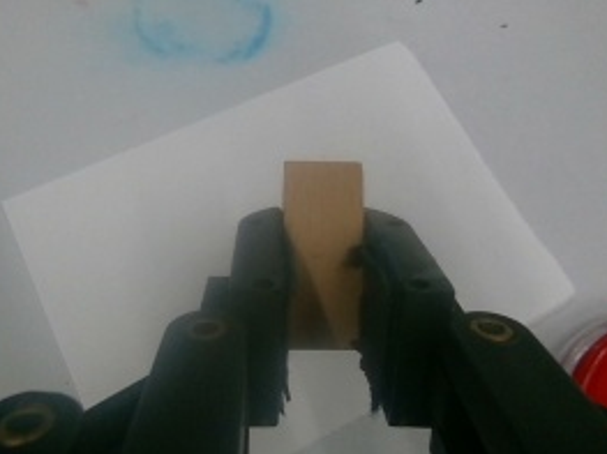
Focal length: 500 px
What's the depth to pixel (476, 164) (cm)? 17.3 centimeters.
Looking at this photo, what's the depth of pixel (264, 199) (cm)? 15.9 centimeters.
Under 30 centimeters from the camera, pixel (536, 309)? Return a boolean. True
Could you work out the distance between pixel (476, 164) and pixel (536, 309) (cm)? 5.1 centimeters.
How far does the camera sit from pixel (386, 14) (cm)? 18.8 centimeters.
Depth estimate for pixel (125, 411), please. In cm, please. 6.6 centimeters.
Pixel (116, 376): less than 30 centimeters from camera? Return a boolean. True
